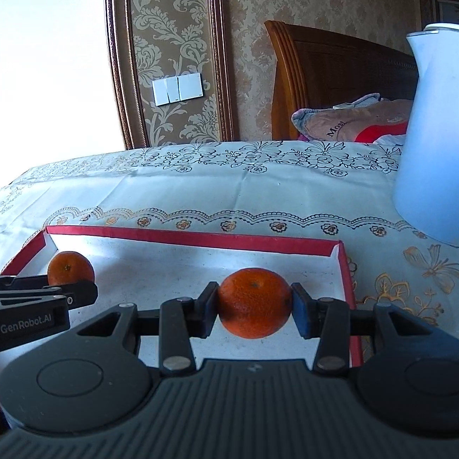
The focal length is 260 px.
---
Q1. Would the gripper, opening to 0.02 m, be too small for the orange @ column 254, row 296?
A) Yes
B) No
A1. A

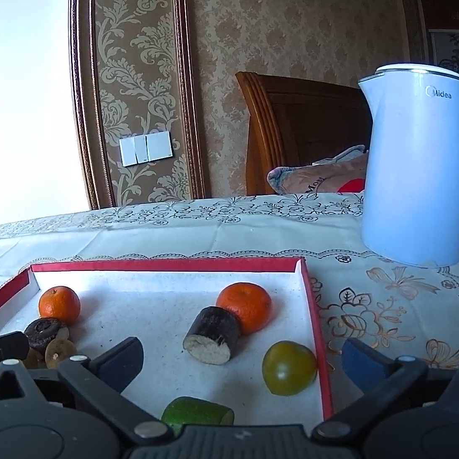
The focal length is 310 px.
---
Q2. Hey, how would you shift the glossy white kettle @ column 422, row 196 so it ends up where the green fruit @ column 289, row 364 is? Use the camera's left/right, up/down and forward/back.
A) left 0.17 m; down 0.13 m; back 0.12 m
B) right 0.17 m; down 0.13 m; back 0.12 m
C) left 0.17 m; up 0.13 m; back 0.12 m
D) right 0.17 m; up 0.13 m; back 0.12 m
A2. A

